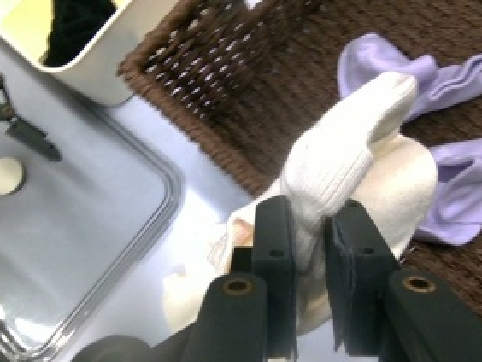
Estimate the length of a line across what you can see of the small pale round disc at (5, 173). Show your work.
Physical span ≈ 3.3 cm
Edges: (5, 157), (5, 193)
Span in the image = 193 - 157 = 36 px
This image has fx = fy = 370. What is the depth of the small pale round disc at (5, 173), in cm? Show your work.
Depth = focal length × physical span / span in the image = 370 × 3.3 / 36 = 33.9 cm
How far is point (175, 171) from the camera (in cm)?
31.4
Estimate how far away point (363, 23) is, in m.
0.315
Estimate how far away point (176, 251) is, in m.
0.302
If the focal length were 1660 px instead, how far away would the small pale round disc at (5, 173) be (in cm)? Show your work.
Depth = focal length × physical span / span in the image = 1660 × 3.3 / 36 = 152.2 cm
